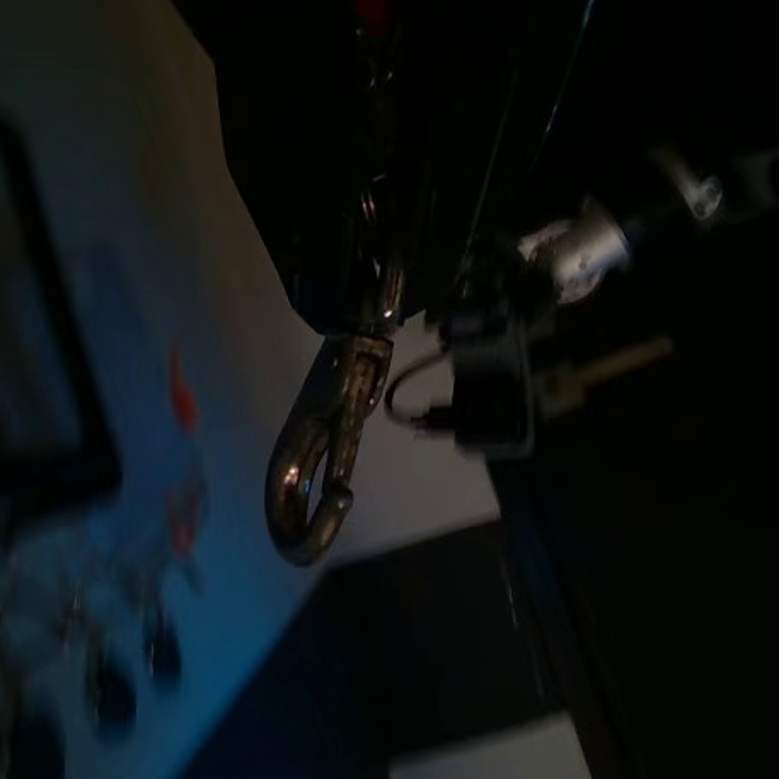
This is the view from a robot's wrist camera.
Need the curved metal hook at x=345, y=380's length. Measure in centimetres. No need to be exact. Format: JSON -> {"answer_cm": 3}
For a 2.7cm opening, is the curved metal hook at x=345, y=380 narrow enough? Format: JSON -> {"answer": true}
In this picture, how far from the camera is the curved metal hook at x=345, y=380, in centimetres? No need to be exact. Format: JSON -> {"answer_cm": 10}
